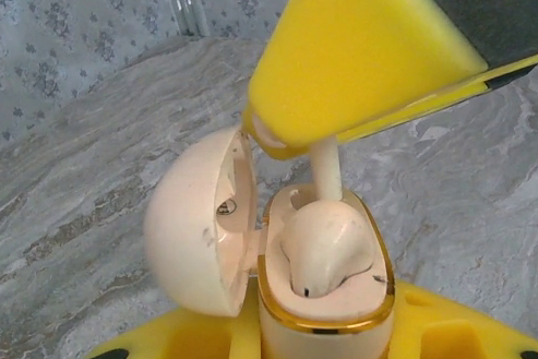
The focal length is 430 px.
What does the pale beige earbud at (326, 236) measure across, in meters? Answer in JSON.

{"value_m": 0.014}

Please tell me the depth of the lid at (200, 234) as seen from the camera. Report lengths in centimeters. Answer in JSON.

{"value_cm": 6.1}

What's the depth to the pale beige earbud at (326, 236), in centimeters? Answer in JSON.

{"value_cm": 6.5}

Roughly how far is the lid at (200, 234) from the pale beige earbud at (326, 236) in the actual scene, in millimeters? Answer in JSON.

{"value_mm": 19}

